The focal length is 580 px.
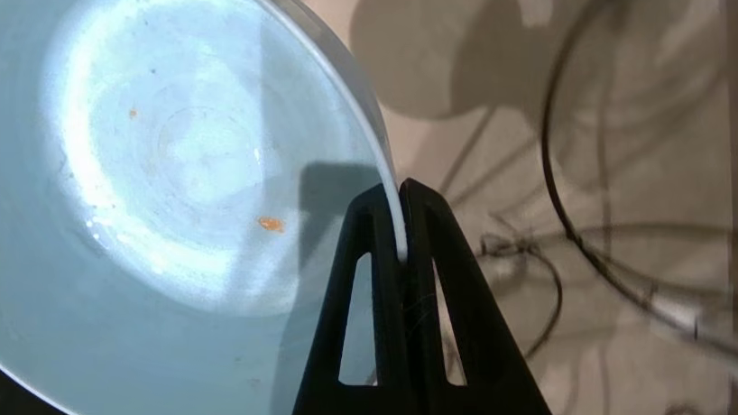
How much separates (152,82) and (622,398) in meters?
0.65

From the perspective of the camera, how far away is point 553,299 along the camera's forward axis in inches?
23.23

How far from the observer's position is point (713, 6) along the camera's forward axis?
1.640 feet

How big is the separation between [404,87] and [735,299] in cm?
40.4

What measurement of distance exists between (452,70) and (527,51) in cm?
6.6

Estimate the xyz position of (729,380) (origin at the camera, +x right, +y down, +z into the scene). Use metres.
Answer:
(0.402, 0.193, 0.646)

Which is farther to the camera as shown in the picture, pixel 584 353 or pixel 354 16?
pixel 584 353

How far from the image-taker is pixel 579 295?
0.59m

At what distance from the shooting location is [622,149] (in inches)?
21.08

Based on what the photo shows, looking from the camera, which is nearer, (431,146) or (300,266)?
(300,266)

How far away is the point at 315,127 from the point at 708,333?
59.2 centimetres

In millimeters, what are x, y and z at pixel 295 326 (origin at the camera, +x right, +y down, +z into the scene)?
(-21, 35, 169)

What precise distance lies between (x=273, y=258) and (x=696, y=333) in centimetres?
57.2

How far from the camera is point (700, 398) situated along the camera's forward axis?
0.65 m

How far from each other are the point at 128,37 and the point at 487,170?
1.414 feet

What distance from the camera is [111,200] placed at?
0.544 feet

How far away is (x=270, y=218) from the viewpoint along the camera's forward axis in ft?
0.54

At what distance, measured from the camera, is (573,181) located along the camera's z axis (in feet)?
1.79

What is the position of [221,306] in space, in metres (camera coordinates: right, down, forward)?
(-0.044, 0.030, 0.173)

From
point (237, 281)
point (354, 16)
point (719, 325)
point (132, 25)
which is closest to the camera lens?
point (132, 25)

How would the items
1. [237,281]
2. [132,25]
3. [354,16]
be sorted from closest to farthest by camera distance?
[132,25] < [237,281] < [354,16]

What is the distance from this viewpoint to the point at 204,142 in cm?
15.8

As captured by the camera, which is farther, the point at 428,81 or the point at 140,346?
the point at 428,81
